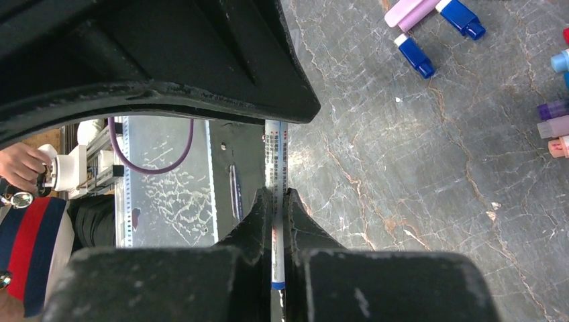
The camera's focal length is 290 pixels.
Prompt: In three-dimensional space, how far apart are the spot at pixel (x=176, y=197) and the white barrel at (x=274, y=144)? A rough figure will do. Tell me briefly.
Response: Around 42 cm, point to point.

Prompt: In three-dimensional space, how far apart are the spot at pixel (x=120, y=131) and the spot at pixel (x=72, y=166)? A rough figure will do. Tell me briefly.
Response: Around 27 cm, point to point.

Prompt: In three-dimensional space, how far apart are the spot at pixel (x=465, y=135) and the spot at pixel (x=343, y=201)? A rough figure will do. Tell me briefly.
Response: Around 12 cm, point to point.

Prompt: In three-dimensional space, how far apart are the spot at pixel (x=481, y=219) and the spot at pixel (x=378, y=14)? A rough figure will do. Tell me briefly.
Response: Around 19 cm, point to point.

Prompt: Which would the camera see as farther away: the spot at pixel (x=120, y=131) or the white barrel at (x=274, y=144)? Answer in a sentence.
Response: The farther one is the spot at pixel (x=120, y=131).

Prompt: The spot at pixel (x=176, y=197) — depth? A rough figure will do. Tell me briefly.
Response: Roughly 51 cm from the viewpoint.

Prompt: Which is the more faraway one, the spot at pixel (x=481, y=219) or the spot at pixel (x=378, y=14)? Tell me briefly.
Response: The spot at pixel (x=378, y=14), I'd say.

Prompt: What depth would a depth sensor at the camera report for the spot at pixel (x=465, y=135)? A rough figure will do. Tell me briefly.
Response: Depth: 21 cm.

